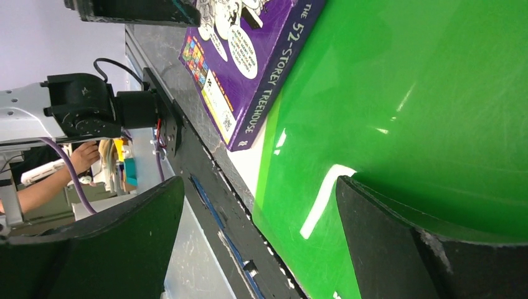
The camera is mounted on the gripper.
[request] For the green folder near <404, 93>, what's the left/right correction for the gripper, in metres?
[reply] 0.063 m to the right
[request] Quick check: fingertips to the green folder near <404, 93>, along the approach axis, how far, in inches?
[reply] 0.4 in
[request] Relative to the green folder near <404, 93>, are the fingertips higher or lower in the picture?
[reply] lower
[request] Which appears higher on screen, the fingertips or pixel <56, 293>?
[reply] the fingertips
